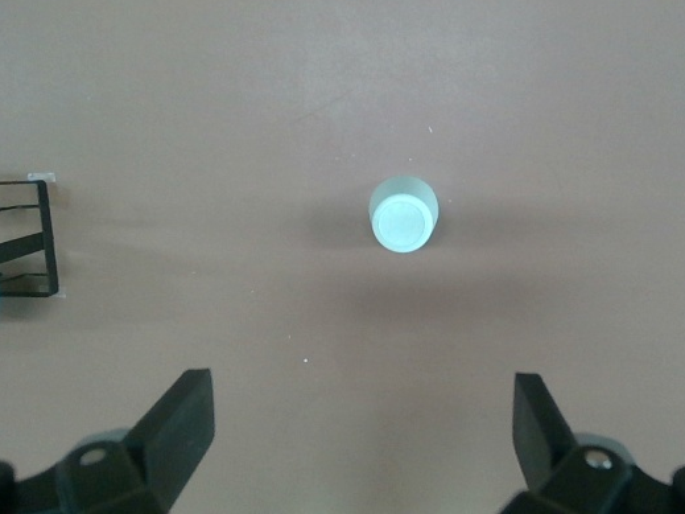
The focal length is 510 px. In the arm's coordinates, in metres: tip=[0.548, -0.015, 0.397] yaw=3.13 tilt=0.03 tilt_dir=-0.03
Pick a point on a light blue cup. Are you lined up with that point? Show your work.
Light blue cup: pixel (403, 204)
Spot straight below the gripper: (395, 223)
Error right in the picture ≈ 0.007 m
Error up in the picture ≈ 0.019 m
Picture right, in the arm's axes = (cos(yaw), sin(yaw)) = (cos(3.13), sin(3.13)) = (-1.000, 0.012)
Picture up, in the arm's axes = (-sin(yaw), cos(yaw)) = (-0.012, -1.000)
Move = error right · picture right + error up · picture up = 0.007 · (-1.000, 0.012) + 0.019 · (-0.012, -1.000) = (-0.007, -0.019) m
New position = tip + move = (0.548, -0.015) + (-0.007, -0.019) = (0.541, -0.034) m
Length of the move = √((-0.007)² + (-0.019)²) = 0.02025 m
Lined up (within 0.02 m)? 0.02025 ≥ 0.02, so no
